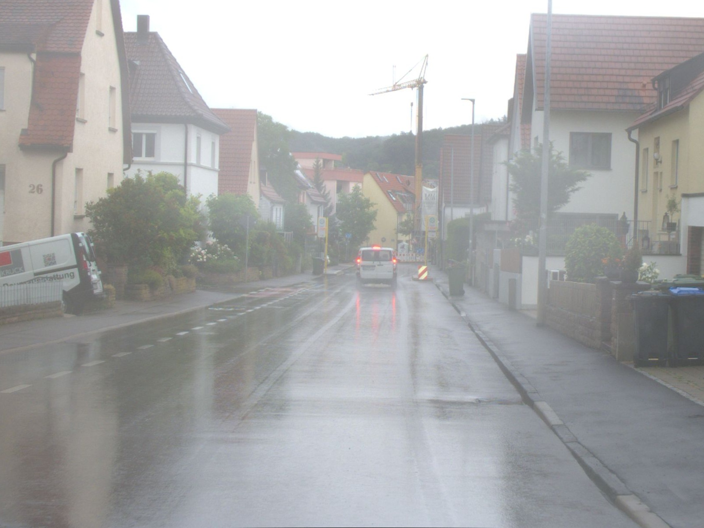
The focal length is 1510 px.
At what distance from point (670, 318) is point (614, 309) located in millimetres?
3163

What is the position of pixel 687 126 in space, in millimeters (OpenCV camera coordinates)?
(9624, -3902, 43247)

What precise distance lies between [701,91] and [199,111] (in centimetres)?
2870

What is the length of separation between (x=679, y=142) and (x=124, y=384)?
57.9 feet

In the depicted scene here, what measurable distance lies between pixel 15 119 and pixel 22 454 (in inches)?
370

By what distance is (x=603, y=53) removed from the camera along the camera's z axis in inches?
2224

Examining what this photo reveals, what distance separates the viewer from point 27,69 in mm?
42326

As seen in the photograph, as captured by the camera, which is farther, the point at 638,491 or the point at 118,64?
the point at 118,64

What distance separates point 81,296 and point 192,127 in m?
31.5

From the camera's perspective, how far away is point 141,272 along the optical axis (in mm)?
42776

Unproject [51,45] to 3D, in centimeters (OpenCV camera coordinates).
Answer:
(-853, -615, 4279)

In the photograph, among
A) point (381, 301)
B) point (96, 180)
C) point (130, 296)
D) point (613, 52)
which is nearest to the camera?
point (130, 296)

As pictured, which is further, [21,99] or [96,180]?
[96,180]

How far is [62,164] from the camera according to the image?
139 feet

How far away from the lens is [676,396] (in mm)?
14737

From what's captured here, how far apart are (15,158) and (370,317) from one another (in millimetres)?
27469

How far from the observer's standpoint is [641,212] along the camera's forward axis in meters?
55.1

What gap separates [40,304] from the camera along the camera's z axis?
96.4 ft

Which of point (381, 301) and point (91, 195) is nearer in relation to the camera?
point (91, 195)

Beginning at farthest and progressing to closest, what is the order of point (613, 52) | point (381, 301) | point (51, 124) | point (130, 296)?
point (381, 301) > point (613, 52) > point (51, 124) > point (130, 296)

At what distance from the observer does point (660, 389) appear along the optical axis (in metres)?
15.5

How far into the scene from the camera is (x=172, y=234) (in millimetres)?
44113

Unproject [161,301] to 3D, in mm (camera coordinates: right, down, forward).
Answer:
(-5006, 969, 39601)
